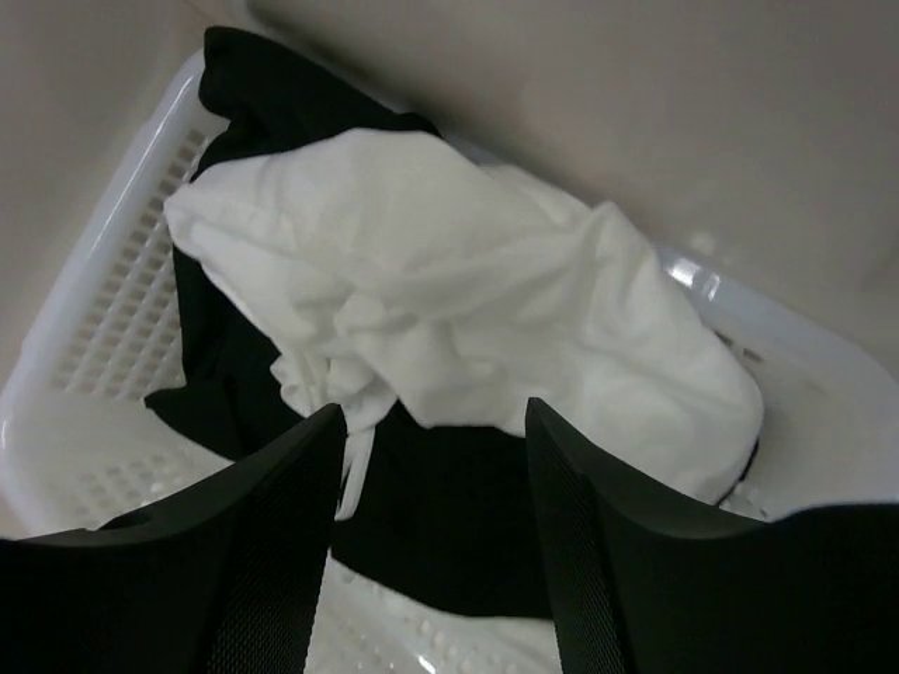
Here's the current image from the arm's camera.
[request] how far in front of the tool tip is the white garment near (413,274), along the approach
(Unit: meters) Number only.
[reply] 0.061
